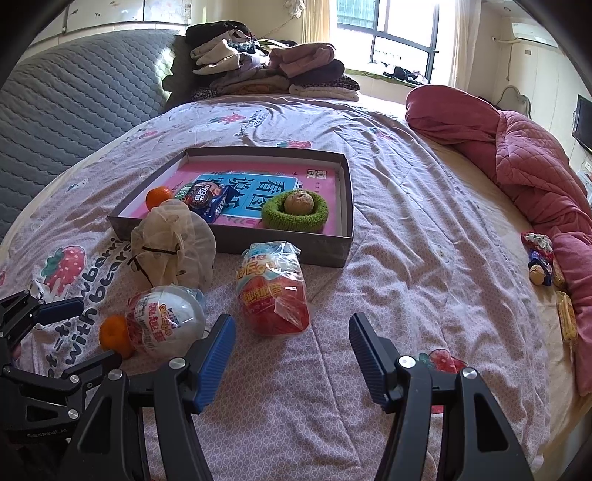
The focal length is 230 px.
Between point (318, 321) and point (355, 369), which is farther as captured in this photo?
point (318, 321)

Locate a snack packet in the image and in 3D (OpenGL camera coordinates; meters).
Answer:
(205, 196), at (-0.104, 0.074, -0.247)

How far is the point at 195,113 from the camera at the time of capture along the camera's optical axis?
65.8 centimetres

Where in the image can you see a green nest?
[295, 222]

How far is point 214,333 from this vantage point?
3.77 inches

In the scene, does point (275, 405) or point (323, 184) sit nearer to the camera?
point (275, 405)

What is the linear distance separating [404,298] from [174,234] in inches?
8.02

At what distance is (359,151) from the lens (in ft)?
1.447

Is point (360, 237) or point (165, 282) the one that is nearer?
point (165, 282)

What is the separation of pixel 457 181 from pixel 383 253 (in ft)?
1.174

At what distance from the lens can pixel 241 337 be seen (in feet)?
0.541

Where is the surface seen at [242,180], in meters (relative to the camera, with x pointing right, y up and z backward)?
(-0.078, 0.120, -0.326)

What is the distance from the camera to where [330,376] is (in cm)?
14.6

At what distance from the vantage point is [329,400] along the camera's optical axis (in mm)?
134

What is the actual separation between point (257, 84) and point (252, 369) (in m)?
1.379

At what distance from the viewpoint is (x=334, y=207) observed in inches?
11.01

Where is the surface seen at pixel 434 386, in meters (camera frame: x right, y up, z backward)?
(0.052, -0.047, -0.062)

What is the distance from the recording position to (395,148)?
47.2 cm

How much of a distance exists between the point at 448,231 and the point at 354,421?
0.275 m
